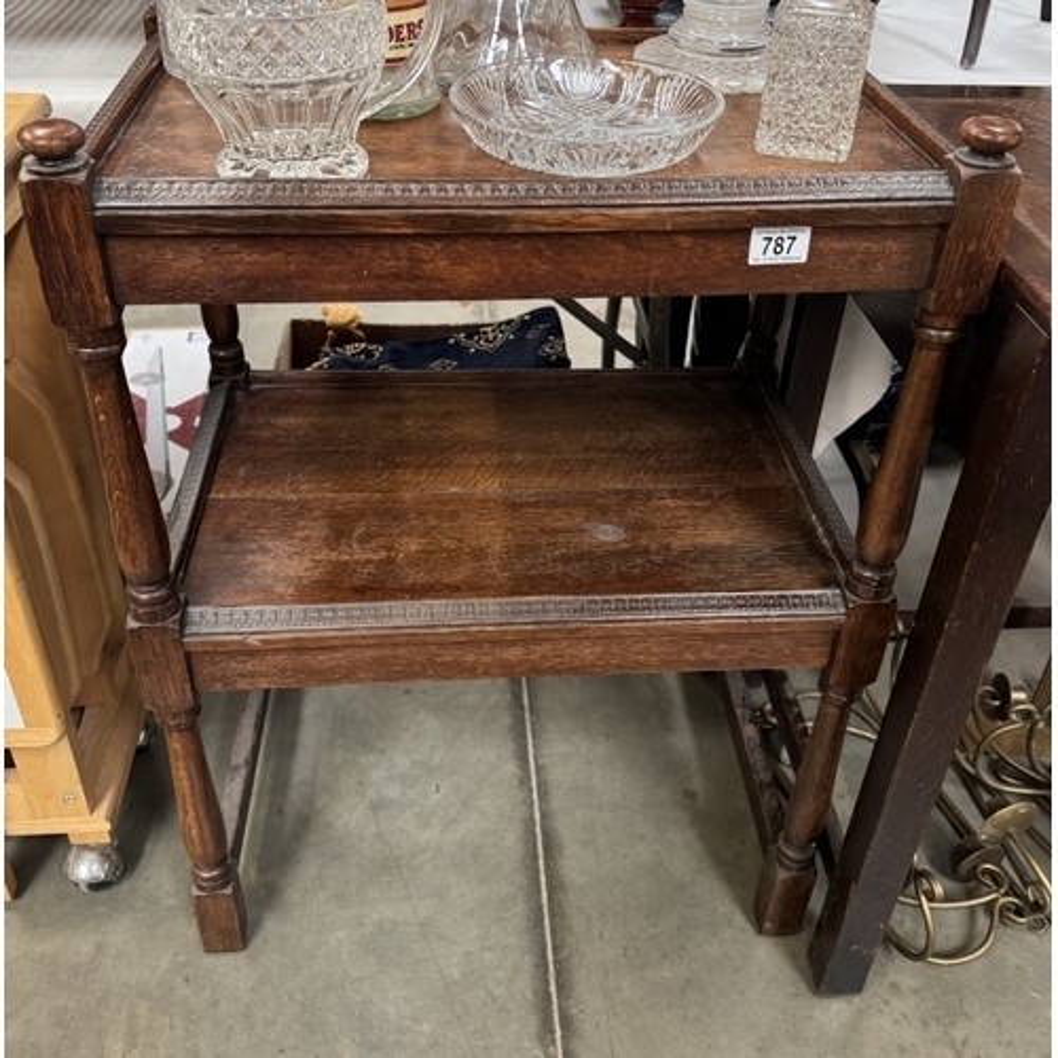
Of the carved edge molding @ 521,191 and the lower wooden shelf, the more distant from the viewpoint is the lower wooden shelf.
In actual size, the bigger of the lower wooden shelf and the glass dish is the lower wooden shelf.
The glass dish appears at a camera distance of 1.4 metres.
